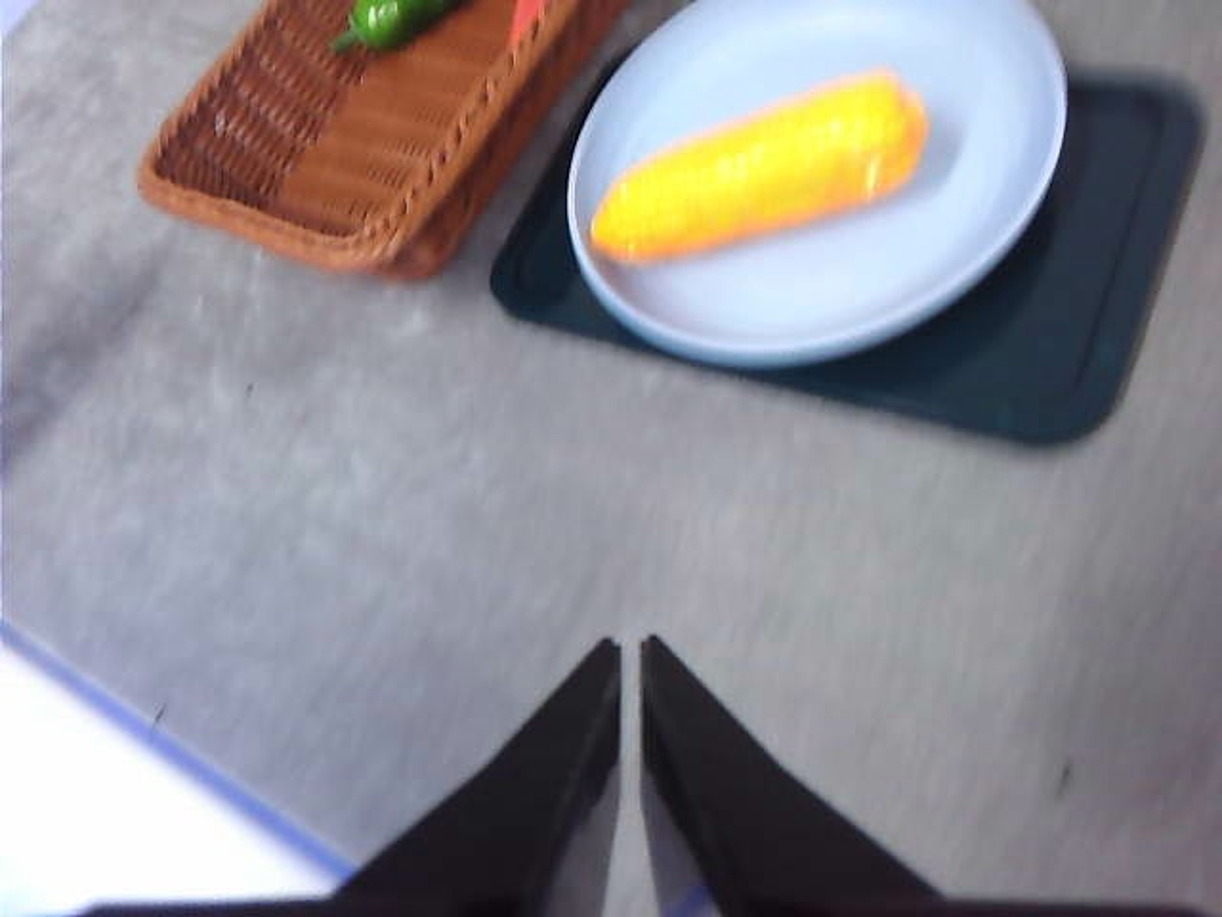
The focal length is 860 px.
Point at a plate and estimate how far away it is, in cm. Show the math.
Position in the image: (829, 287)
Endpoints: (569, 184), (1047, 184)
Size in the image = 1047 - 569 = 478 px
Real size ~ 19.2 cm
Distance from the camera = focal length * real size / size in the image = 860 * 19.2 / 478 = 34.5 cm
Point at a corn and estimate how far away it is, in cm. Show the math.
Position in the image: (821, 153)
Endpoints: (593, 236), (925, 115)
Size in the image = sqrt((925 - 593)**2 + (236 - 115)**2) = 353 px
Real size ~ 13.6 cm
Distance from the camera = focal length * real size / size in the image = 860 * 13.6 / 353 = 33.1 cm
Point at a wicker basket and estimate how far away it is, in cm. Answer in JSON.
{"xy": [358, 161], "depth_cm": 49.5}
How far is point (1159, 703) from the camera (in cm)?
25.3
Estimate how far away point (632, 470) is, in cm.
34.8
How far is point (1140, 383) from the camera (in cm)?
29.3
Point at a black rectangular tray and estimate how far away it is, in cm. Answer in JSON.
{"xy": [1024, 362], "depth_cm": 30.7}
